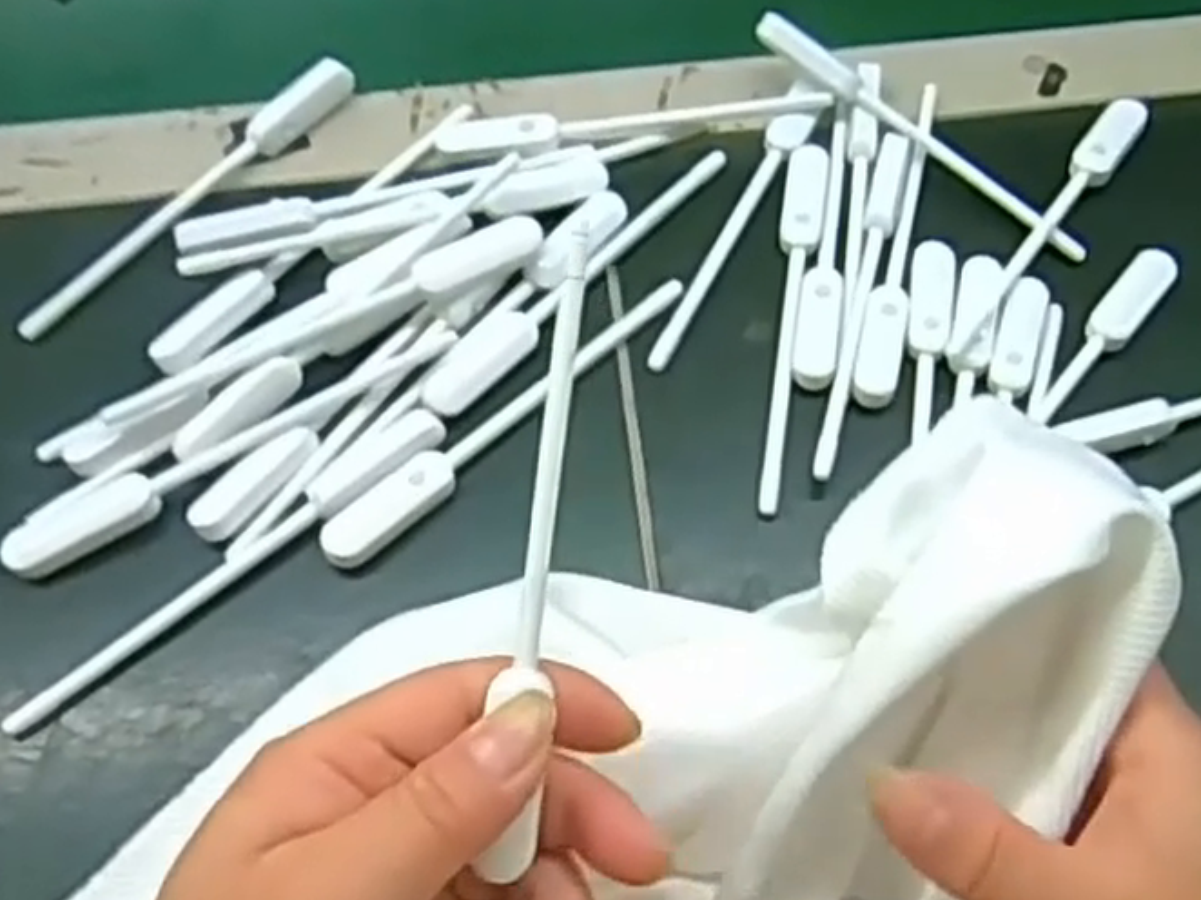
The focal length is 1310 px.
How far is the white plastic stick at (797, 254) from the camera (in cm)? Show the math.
Endpoints: (811, 143), (769, 519)
Real span ≈ 12.6 cm
Span in pixels = √((811 − 769)² + (519 − 143)²) = 378 px
Distance from the camera = focal length × real span / span in pixels = 1310 × 12.6 / 378 = 43.7 cm
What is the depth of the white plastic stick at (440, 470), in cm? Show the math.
Endpoints: (321, 552), (681, 283)
Real span ≈ 14.1 cm
Span in pixels = √((681 − 321)² + (552 − 283)²) = 449 px
Distance from the camera = focal length × real span / span in pixels = 1310 × 14.1 / 449 = 41.1 cm
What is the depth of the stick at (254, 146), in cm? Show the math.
Endpoints: (21, 336), (349, 68)
Real span ≈ 14.8 cm
Span in pixels = √((349 − 21)² + (336 − 68)²) = 424 px
Distance from the camera = focal length × real span / span in pixels = 1310 × 14.8 / 424 = 45.7 cm
